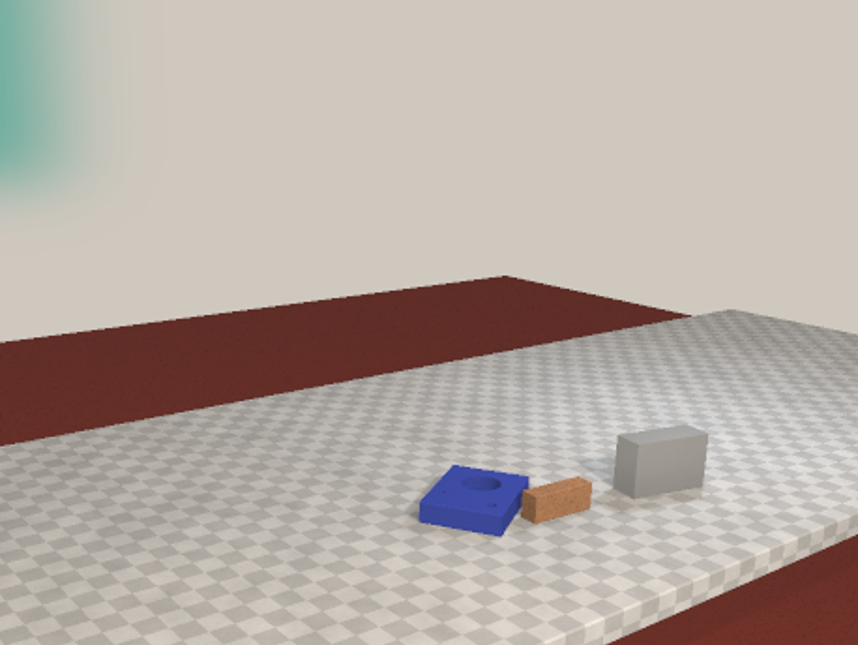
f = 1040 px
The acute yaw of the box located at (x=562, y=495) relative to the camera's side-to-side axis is 37°.
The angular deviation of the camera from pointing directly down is 77°.
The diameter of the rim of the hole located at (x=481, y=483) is 4.5 cm.
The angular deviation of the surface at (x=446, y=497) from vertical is 88°.
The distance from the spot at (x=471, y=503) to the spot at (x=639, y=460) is 21.3 cm.
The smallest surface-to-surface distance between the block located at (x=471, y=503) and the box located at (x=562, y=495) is 0.7 cm.
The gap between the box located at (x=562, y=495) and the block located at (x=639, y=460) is 6.3 cm.
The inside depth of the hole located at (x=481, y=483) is 1.5 cm.
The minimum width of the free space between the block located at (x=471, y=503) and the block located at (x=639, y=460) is 10.7 cm.
